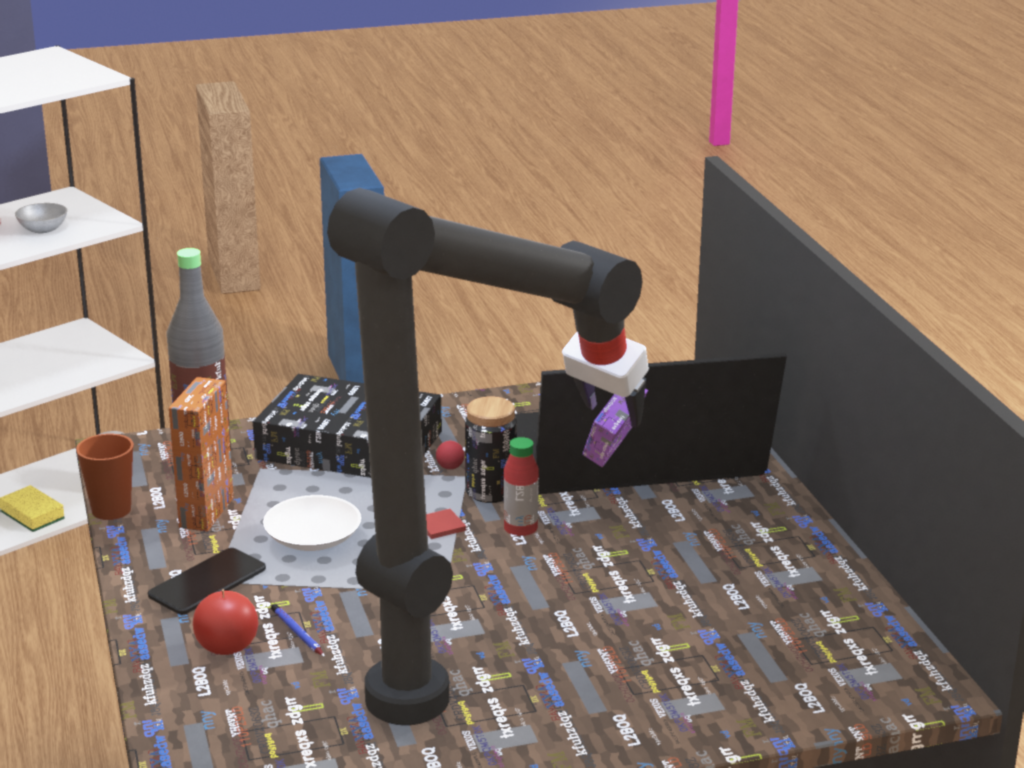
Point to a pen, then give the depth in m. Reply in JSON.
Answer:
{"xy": [297, 629], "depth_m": 2.220}

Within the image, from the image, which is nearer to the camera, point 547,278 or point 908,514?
point 547,278

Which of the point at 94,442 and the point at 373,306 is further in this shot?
the point at 94,442

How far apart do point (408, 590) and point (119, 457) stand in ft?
1.977

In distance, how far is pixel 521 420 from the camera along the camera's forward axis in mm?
2697

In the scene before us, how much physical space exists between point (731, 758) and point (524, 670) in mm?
274

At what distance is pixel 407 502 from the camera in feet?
6.425

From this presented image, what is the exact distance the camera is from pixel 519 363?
4317 millimetres

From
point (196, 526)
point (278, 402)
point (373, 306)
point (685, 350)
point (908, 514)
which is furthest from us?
point (685, 350)

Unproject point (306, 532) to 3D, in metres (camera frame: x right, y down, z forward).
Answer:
(-0.266, 0.192, 2.427)

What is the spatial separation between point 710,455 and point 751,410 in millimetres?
89

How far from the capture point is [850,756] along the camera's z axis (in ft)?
6.744

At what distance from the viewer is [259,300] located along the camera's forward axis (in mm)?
4633

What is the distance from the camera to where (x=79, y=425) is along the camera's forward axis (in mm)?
4032

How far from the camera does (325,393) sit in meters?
2.661

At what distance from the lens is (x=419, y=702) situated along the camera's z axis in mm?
2053

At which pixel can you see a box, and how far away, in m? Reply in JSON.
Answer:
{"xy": [608, 430], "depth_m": 2.177}

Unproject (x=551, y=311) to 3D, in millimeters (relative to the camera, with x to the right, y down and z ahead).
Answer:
(96, -177, 4581)

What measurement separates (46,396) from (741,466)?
1.515 m
